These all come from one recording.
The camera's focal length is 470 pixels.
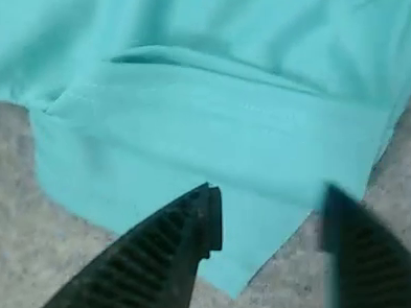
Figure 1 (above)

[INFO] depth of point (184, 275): 11 cm.
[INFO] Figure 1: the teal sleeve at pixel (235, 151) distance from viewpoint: 20 cm.
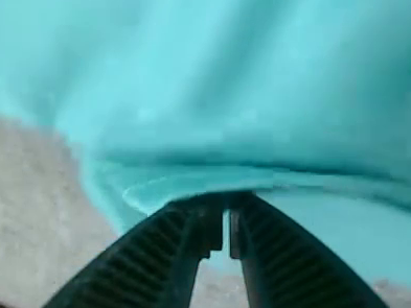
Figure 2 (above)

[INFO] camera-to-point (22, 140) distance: 17 cm.
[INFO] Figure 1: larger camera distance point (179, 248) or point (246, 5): Point (246, 5).
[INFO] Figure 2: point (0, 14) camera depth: 13 cm.
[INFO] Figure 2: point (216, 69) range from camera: 12 cm.
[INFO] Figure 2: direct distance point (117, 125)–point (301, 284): 8 cm.
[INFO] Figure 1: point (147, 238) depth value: 11 cm.
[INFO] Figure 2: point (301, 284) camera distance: 9 cm.
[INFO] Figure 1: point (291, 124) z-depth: 19 cm.
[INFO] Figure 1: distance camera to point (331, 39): 18 cm.
